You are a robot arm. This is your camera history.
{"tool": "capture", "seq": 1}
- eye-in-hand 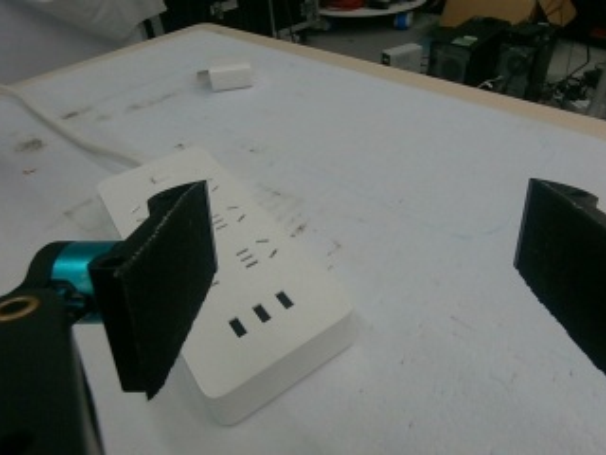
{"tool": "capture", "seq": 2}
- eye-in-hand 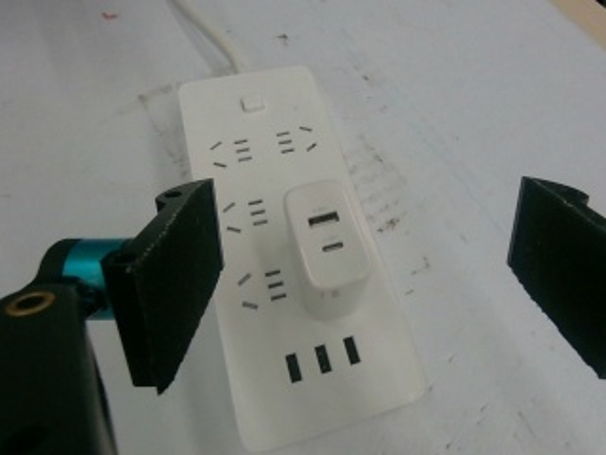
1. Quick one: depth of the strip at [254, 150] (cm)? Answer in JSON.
{"estimate_cm": 24.1}
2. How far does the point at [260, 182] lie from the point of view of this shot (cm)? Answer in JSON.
{"estimate_cm": 23.2}
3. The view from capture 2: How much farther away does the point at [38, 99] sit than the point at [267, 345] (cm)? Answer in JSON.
{"estimate_cm": 10.3}
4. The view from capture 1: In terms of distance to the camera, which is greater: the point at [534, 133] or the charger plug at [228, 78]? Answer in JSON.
{"estimate": "charger plug at [228, 78]"}
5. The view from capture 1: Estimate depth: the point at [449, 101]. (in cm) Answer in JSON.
{"estimate_cm": 44.0}
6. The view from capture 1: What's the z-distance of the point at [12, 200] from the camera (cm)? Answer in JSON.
{"estimate_cm": 37.0}
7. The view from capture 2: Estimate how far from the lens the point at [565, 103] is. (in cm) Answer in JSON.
{"estimate_cm": 30.4}
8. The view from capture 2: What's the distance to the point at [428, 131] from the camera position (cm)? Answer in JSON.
{"estimate_cm": 28.8}
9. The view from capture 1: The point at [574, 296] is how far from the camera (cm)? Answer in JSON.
{"estimate_cm": 8.5}
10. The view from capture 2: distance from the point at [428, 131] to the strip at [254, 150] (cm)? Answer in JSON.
{"estimate_cm": 12.9}
